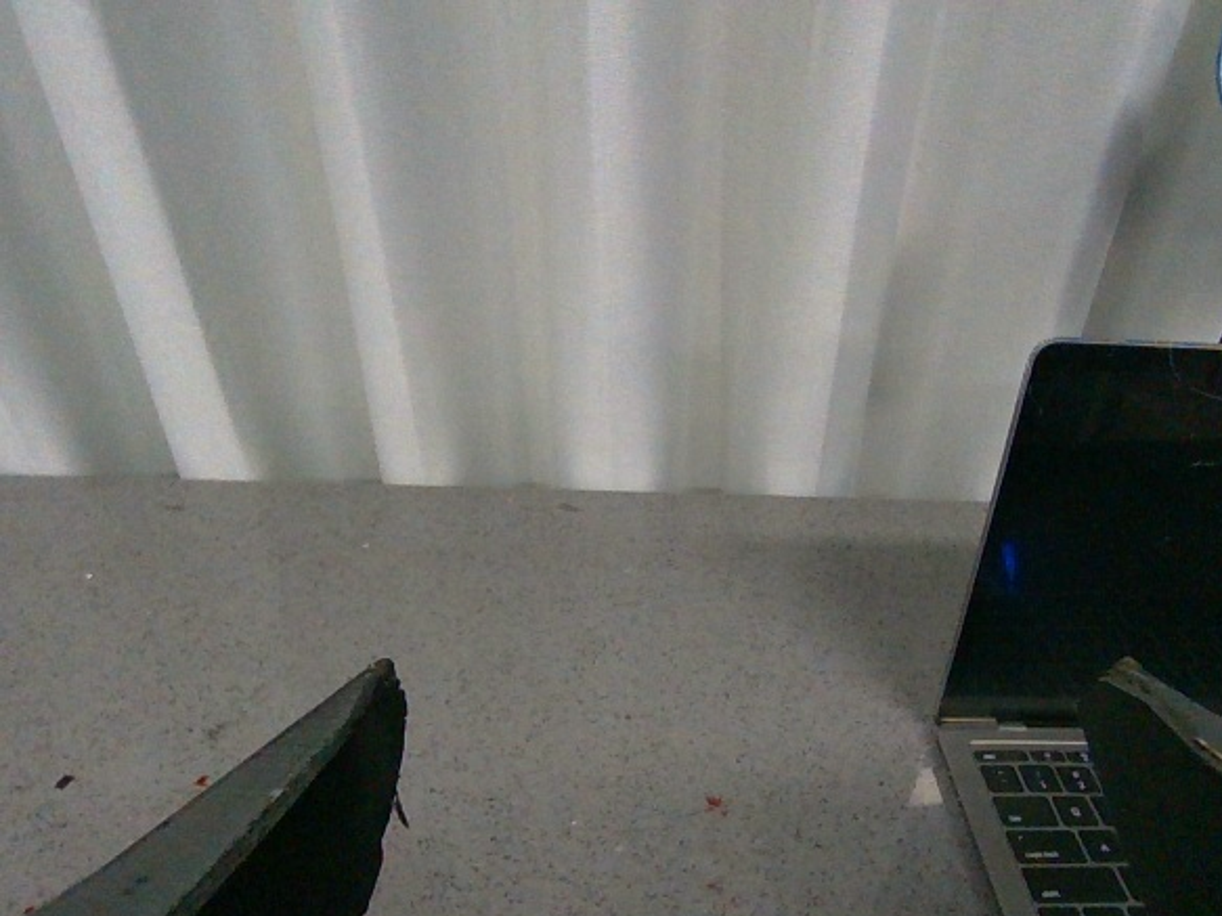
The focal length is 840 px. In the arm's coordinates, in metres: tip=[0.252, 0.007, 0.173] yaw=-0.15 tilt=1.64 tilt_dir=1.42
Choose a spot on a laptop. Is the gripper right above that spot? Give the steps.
Laptop: pixel (1172, 546)
Where the gripper would land: below the image
Offset right in the image ≈ 0.224 m
Offset up in the image ≈ 0.251 m
Image right, in the arm's axes = (cos(yaw), sin(yaw)) = (cos(-0.15), sin(-0.15)) = (0.989, -0.149)
Image up, in the arm's axes = (-sin(yaw), cos(yaw)) = (0.149, 0.989)
Move = offset right * image right + offset up * image up = 0.224 * (0.989, -0.149) + 0.251 * (0.149, 0.989) = (0.259, 0.215) m
Goal = tip + move = (0.252, 0.007) + (0.259, 0.215) = (0.511, 0.222) m
Length of the move = sqrt(0.259^2 + 0.215^2) = 0.337 m
Lined up (within 0.02 m)? 0.337 >= 0.02, so no
